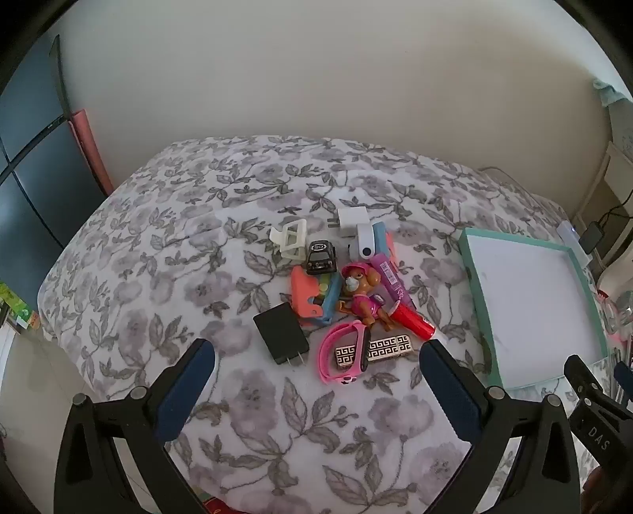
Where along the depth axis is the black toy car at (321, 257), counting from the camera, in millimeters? 264 millimeters
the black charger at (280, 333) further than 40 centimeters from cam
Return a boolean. false
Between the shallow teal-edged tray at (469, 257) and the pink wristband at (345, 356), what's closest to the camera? the pink wristband
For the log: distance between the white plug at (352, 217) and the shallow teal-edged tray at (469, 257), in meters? 0.174 meters
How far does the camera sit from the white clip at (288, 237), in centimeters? 31.6 centimeters
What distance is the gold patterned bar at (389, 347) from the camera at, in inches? 9.1 inches
